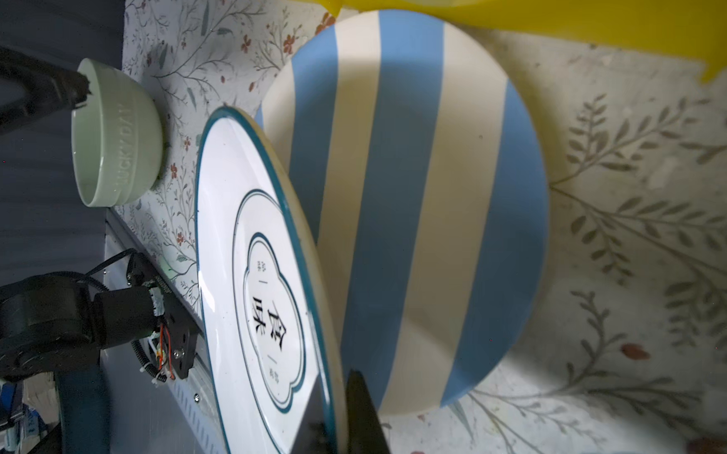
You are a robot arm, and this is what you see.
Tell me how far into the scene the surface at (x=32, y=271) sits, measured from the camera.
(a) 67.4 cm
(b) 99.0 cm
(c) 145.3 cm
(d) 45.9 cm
(d)

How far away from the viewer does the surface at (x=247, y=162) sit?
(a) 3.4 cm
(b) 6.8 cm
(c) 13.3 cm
(c)

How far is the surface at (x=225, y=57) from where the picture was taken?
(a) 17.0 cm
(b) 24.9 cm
(b)

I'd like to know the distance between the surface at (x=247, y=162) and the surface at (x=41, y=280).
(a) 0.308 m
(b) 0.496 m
(a)

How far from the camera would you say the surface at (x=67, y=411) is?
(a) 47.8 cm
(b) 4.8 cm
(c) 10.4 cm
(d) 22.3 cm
(a)

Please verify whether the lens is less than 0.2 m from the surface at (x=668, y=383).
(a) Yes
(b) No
(a)

